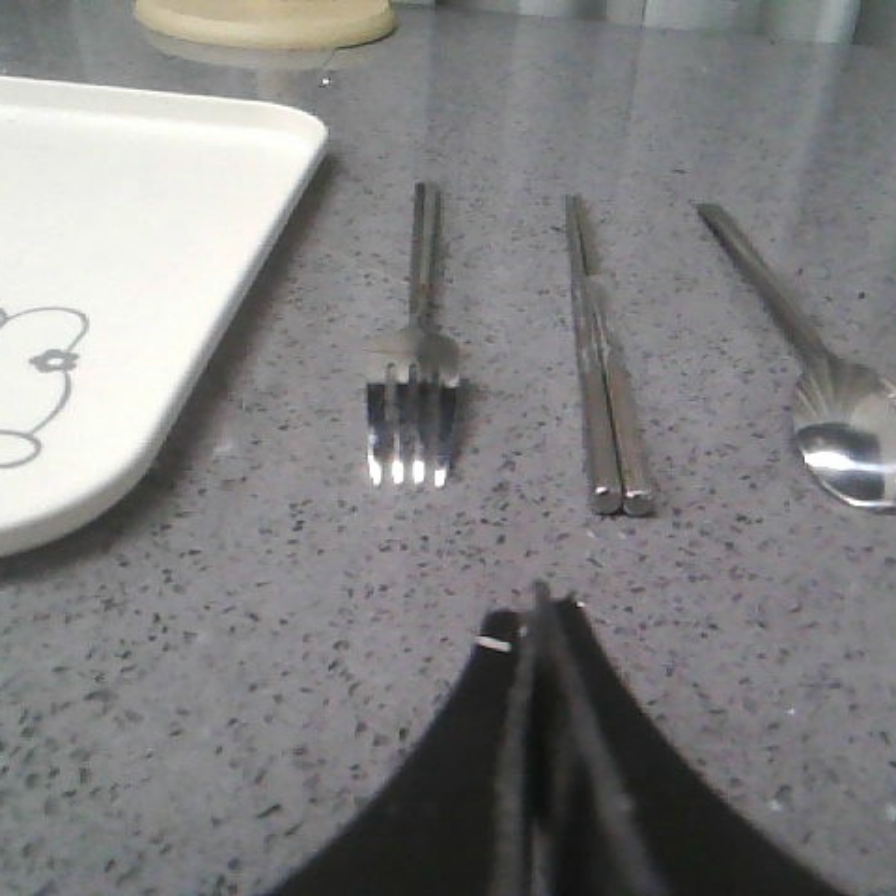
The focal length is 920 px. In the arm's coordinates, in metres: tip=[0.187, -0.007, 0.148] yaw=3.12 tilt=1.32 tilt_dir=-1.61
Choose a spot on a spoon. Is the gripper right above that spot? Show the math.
Spoon: pixel (865, 439)
Going straight down, the gripper lands at: (530, 873)
Error right in the image ≈ 0.088 m
Error up in the image ≈ 0.115 m
Image right, in the arm's axes = (cos(yaw), sin(yaw)) = (cos(3.12), sin(3.12)) = (-1.000, 0.022)
Image up, in the arm's axes = (-sin(yaw), cos(yaw)) = (-0.022, -1.000)
Move = error right × image right + error up × image up = 0.088 × (-1.000, 0.022) + 0.115 × (-0.022, -1.000) = (-0.091, -0.113) m
New position = tip + move = (0.187, -0.007) + (-0.091, -0.113) = (0.096, -0.120) m
Length of the move = √((-0.091)² + (-0.113)²) = 0.145 m
Lined up (within 0.02 m)? 0.145 ≥ 0.02, so no
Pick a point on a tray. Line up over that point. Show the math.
Tray: pixel (105, 219)
Going straight down, the gripper lands at: (530, 873)
Error right in the image ≈ -0.141 m
Error up in the image ≈ 0.218 m
Image right, in the arm's axes = (cos(yaw), sin(yaw)) = (cos(3.12), sin(3.12)) = (-1.000, 0.022)
Image up, in the arm's axes = (-sin(yaw), cos(yaw)) = (-0.022, -1.000)
Move = error right × image right + error up × image up = -0.141 × (-1.000, 0.022) + 0.218 × (-0.022, -1.000) = (0.136, -0.221) m
New position = tip + move = (0.187, -0.007) + (0.136, -0.221) = (0.323, -0.228) m
Length of the move = √(0.136² + (-0.221)²) = 0.259 m
Lined up before the move (within 0.02 m)? 0.259 ≥ 0.02, so no
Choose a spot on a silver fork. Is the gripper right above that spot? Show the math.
Silver fork: pixel (411, 364)
Going straight down, the gripper lands at: (530, 873)
Error right in the image ≈ -0.030 m
Error up in the image ≈ 0.127 m
Image right, in the arm's axes = (cos(yaw), sin(yaw)) = (cos(3.12), sin(3.12)) = (-1.000, 0.022)
Image up, in the arm's axes = (-sin(yaw), cos(yaw)) = (-0.022, -1.000)
Move = error right × image right + error up × image up = -0.030 × (-1.000, 0.022) + 0.127 × (-0.022, -1.000) = (0.027, -0.128) m
New position = tip + move = (0.187, -0.007) + (0.027, -0.128) = (0.214, -0.135) m
Length of the move = √(0.027² + (-0.128)²) = 0.131 m
Lined up (within 0.02 m)? 0.131 ≥ 0.02, so no
